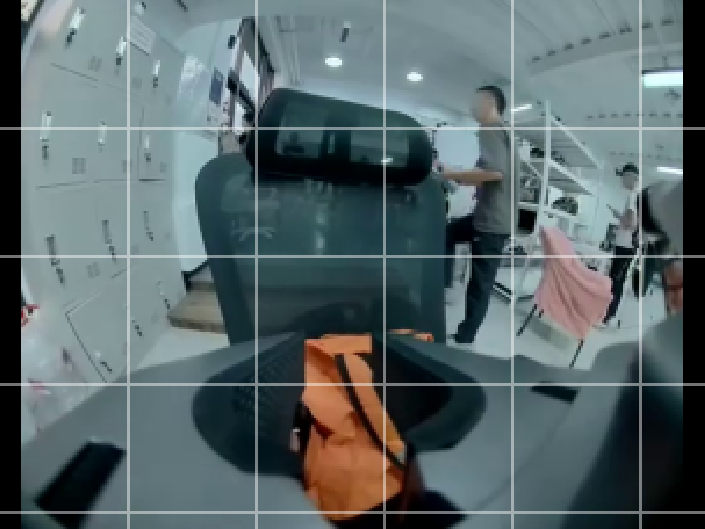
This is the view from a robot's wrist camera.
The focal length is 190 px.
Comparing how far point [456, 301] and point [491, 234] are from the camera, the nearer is point [491, 234].
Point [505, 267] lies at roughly 215.9 cm from the camera.
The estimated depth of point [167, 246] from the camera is 96.9 cm.
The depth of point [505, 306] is 168.2 cm.
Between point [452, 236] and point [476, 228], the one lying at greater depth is point [452, 236].
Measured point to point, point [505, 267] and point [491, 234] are 183.4 cm apart.
